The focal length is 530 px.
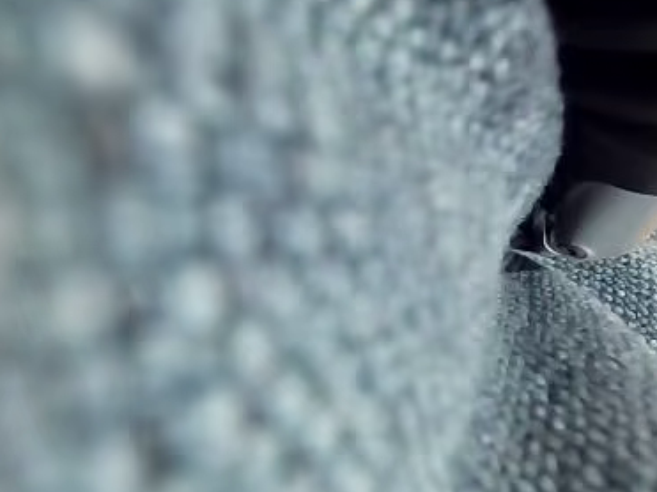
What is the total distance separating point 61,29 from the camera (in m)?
0.039

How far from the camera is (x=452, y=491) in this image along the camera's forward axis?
0.207 ft

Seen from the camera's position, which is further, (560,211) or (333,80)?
(560,211)

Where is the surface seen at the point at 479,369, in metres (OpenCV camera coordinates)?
(0.020, 0.016, 0.070)

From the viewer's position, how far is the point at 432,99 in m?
0.065

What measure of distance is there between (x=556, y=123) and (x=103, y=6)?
6.6cm

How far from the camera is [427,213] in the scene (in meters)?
0.063

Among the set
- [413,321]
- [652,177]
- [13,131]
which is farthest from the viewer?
[652,177]

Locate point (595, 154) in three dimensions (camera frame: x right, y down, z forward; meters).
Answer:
(0.045, -0.015, 0.086)

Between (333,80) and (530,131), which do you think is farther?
(530,131)

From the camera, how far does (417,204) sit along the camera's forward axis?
6.1 cm

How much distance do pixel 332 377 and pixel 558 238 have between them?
61 millimetres

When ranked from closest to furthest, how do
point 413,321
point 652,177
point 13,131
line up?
point 13,131, point 413,321, point 652,177

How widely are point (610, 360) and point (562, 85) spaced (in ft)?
0.133

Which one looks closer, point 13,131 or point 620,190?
point 13,131

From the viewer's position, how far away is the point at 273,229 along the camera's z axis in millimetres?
49

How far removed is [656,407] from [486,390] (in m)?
0.021

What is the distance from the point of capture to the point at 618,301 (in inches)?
3.91

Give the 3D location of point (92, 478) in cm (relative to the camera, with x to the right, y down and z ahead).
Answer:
(-1.7, 1.7, 4.1)

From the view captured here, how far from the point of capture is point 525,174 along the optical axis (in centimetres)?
7.8

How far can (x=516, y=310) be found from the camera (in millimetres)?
83
